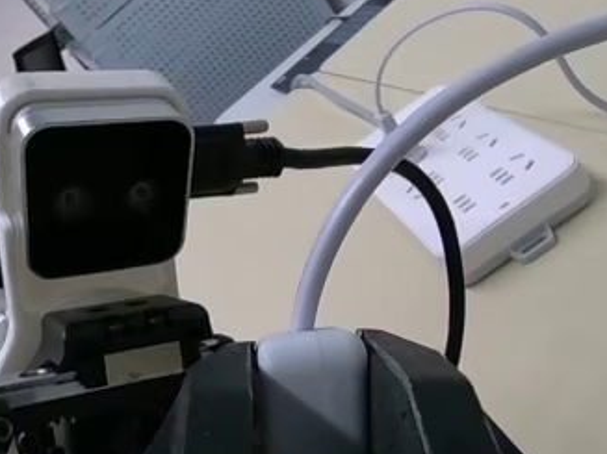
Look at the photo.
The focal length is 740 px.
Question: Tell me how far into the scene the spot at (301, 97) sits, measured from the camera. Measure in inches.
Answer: 29.5

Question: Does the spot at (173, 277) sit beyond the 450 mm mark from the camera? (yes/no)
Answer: no

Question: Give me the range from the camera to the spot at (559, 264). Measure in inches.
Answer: 14.7

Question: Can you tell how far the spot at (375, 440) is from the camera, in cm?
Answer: 8.5

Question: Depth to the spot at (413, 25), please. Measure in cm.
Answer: 71.3

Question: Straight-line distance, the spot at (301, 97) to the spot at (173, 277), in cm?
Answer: 57.2

